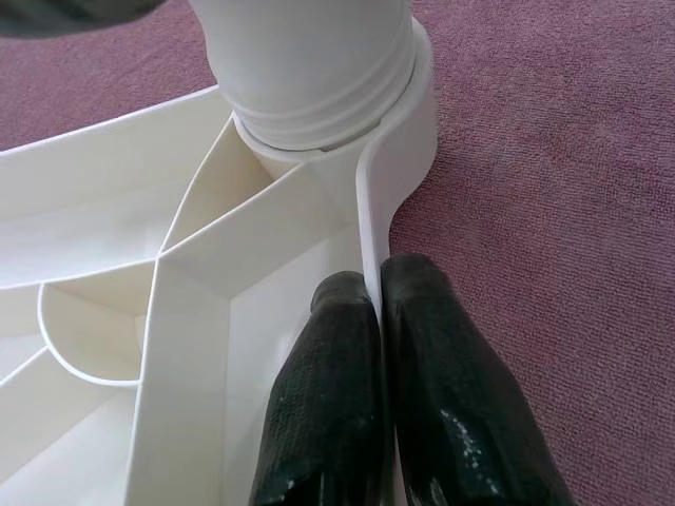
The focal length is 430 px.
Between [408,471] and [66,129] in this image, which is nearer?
[408,471]

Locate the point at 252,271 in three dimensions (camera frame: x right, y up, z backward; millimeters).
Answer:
(-32, -8, -150)

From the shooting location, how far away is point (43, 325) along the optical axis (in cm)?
13.6

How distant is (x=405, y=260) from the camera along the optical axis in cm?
9.4

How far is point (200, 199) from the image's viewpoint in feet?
0.473

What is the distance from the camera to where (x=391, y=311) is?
3.01 inches

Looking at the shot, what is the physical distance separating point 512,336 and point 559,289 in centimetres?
1.8

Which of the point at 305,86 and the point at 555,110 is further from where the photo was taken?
the point at 555,110

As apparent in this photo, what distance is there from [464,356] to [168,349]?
3.67 inches

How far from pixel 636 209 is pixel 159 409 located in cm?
13.9

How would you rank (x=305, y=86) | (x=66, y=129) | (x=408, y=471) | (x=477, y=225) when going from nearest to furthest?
(x=408, y=471)
(x=305, y=86)
(x=477, y=225)
(x=66, y=129)

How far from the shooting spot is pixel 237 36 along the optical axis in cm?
8.8

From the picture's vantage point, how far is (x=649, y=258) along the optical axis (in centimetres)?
11.1

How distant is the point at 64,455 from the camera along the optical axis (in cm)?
15.6

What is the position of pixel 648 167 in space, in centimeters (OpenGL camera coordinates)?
(8.5, 2.3, -12.1)

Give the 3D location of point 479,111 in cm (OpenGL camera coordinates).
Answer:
(4.6, 4.7, -14.7)

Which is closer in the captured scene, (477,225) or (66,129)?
(477,225)

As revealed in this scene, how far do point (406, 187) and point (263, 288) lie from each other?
0.061m

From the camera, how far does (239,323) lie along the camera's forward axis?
0.151m

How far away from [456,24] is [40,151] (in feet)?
0.594

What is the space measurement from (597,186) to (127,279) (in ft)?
0.489

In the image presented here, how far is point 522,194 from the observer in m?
0.129

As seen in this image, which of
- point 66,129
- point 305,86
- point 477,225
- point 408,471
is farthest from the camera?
point 66,129
